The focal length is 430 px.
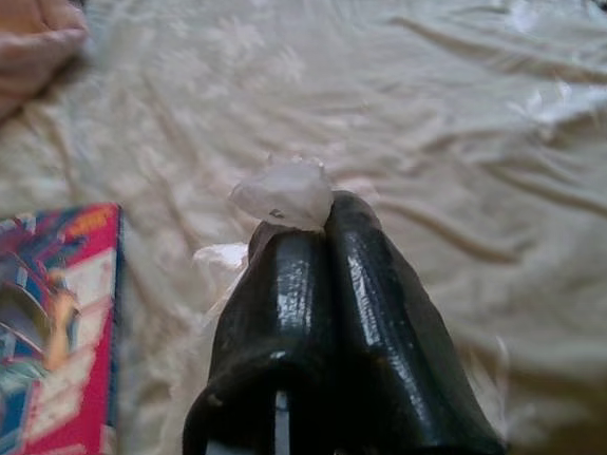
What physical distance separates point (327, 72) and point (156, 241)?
30.2 centimetres

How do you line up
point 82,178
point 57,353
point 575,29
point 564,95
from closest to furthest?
point 57,353 < point 82,178 < point 564,95 < point 575,29

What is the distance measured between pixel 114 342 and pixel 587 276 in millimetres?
383

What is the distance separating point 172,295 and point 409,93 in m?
0.35

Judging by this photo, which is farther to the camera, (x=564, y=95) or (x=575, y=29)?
(x=575, y=29)

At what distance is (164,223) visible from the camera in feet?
1.25

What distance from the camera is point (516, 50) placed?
54.9cm

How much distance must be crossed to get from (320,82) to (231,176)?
0.597ft

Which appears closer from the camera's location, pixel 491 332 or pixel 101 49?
pixel 491 332

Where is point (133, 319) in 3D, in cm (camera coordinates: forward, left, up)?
(32.3, 12.9, -7.0)

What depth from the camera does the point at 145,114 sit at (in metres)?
0.47

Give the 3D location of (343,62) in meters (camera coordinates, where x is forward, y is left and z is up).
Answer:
(0.536, -0.051, 0.210)

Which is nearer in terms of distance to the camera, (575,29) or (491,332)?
(491,332)

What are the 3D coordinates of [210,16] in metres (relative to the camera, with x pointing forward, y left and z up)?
(0.595, 0.133, 0.302)

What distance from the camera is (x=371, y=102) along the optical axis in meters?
0.49

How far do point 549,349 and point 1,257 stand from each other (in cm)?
43.9

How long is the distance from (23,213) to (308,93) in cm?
32.0

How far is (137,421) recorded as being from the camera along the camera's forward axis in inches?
10.98

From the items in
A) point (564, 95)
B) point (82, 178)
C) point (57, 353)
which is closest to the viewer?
point (57, 353)

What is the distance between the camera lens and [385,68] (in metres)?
0.53

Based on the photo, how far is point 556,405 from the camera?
12.23 inches

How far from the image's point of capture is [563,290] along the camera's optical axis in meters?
0.35

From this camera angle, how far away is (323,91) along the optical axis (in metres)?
0.50
